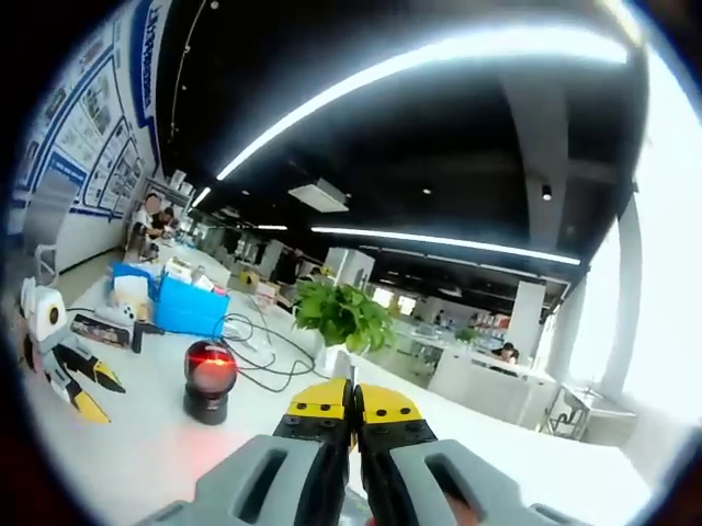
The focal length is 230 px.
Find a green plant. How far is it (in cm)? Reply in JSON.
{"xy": [347, 318], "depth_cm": 73.1}
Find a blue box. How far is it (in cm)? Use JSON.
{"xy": [189, 309], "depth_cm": 50.7}
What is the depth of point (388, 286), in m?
5.20
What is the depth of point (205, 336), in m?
0.56
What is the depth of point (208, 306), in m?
0.56
